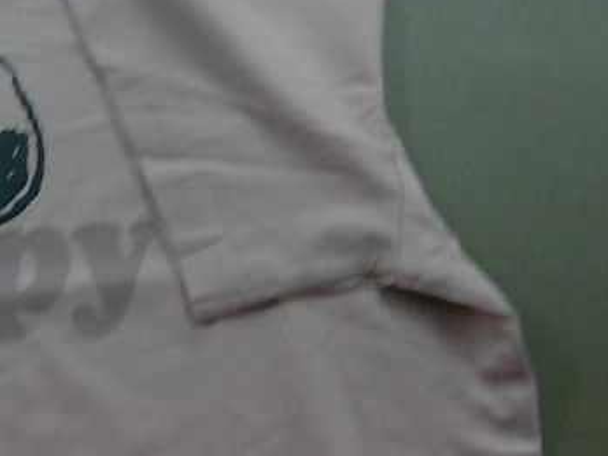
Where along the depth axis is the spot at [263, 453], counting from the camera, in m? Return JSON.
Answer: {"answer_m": 0.30}
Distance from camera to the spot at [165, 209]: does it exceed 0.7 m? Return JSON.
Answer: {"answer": false}
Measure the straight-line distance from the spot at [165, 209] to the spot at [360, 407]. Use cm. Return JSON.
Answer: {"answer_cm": 11}
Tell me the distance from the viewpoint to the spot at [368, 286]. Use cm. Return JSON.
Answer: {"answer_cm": 31}
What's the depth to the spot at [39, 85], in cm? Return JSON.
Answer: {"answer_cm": 33}
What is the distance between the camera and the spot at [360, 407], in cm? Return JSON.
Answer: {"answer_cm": 31}
